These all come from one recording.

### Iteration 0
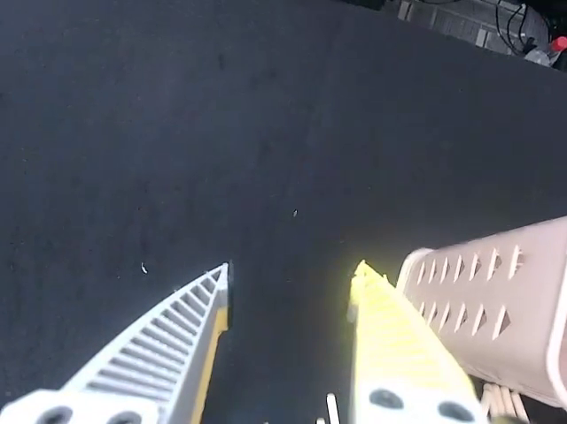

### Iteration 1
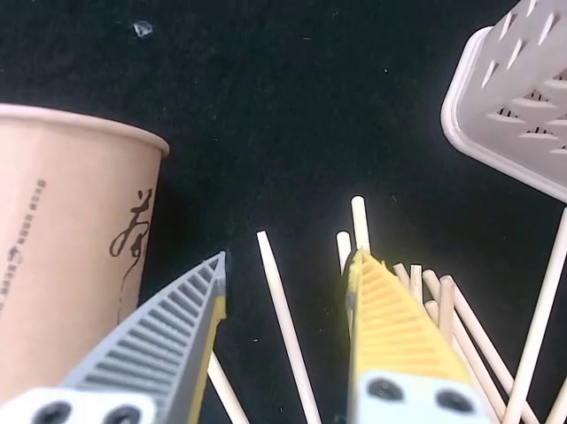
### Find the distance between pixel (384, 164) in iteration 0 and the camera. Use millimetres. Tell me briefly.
Looks like 296 millimeters.

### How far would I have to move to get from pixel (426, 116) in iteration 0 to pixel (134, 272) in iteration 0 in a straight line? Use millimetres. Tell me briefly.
240 millimeters

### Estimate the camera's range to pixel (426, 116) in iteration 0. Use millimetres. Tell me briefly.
Depth: 303 millimeters.

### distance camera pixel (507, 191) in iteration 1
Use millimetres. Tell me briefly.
Estimated at 198 millimeters.

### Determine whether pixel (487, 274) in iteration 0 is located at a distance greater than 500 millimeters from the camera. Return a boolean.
False

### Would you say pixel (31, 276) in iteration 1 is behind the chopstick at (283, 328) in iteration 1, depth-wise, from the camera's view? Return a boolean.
False

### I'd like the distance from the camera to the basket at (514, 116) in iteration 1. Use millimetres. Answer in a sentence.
The basket at (514, 116) in iteration 1 sits about 163 millimeters away.

